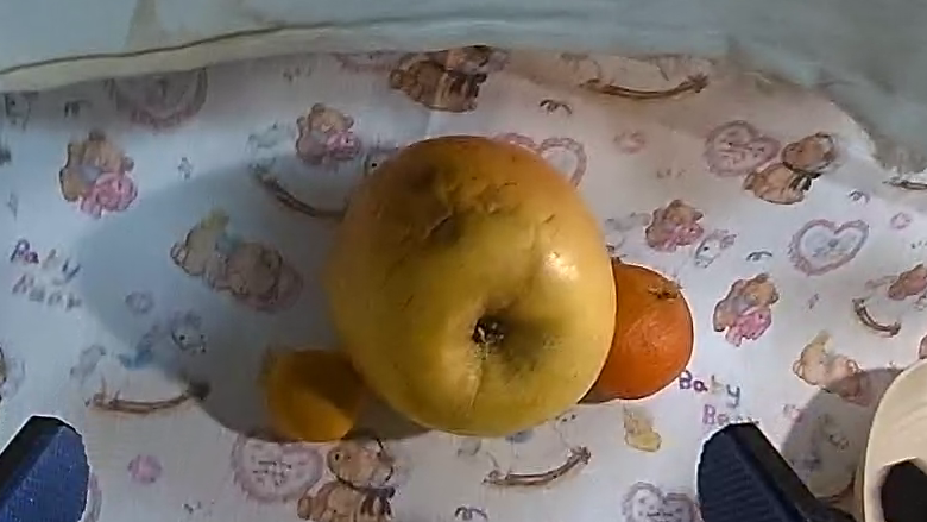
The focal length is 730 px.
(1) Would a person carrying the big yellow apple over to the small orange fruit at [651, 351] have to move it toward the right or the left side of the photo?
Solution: right
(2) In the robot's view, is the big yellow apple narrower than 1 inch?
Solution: no
